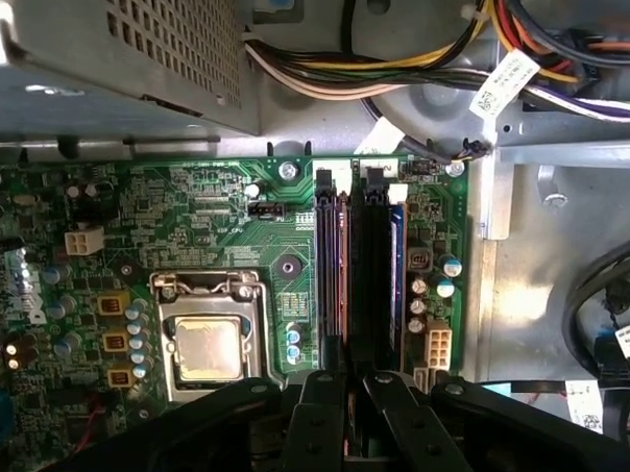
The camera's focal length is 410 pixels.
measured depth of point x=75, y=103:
63 millimetres
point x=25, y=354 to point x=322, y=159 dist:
171 millimetres
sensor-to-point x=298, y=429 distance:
86 millimetres
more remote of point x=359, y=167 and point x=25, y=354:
Point x=25, y=354
